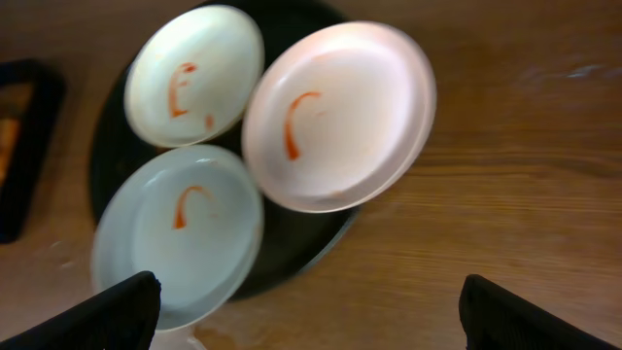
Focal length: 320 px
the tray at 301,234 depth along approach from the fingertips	180 millimeters
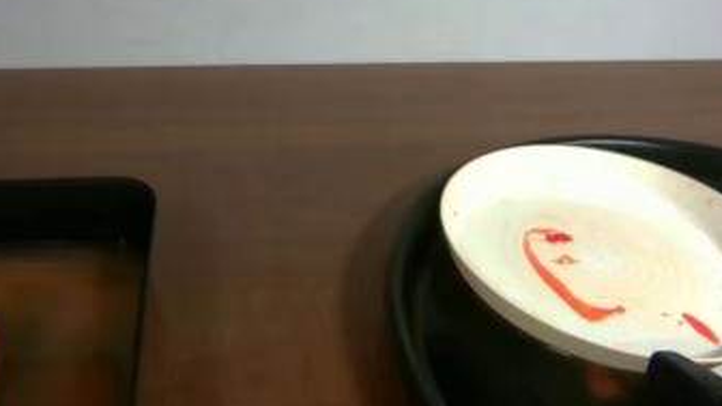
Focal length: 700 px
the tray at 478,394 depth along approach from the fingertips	160 millimeters
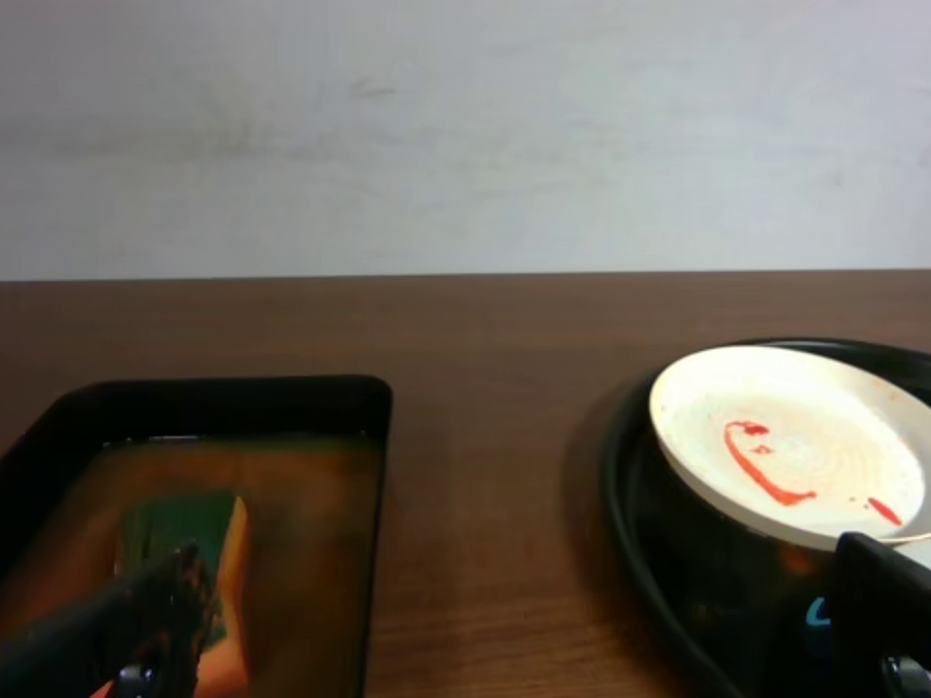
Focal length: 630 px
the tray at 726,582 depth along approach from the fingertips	154 millimeters
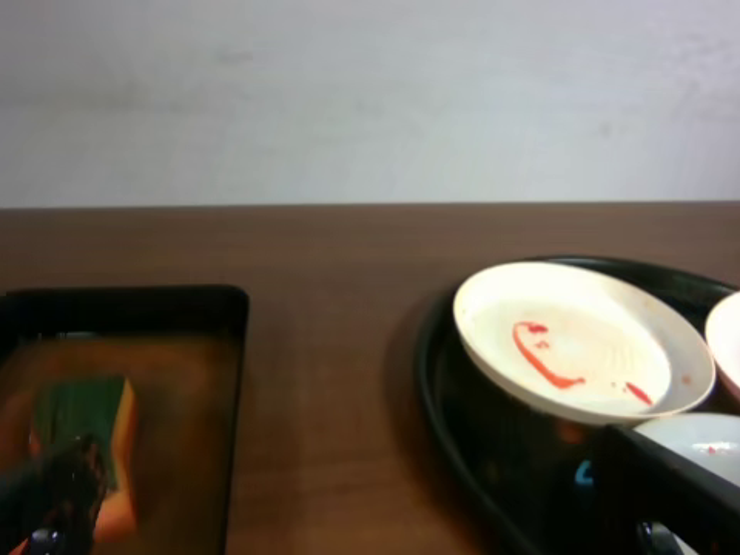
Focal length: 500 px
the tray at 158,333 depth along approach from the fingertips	257 millimeters
